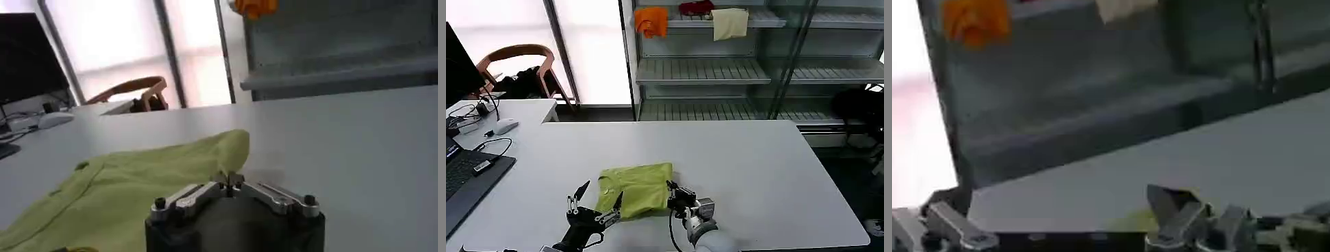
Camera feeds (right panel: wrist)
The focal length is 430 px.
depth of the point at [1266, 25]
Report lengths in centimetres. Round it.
135 cm from the camera.
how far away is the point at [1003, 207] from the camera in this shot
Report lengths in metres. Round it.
I'd say 0.61 m.
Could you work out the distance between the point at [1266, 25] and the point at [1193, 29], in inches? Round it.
It's about 15 in.
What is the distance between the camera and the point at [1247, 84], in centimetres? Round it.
It's about 145 cm away.
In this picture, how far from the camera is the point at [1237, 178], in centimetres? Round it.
60 cm, roughly.
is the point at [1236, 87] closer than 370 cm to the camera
Yes
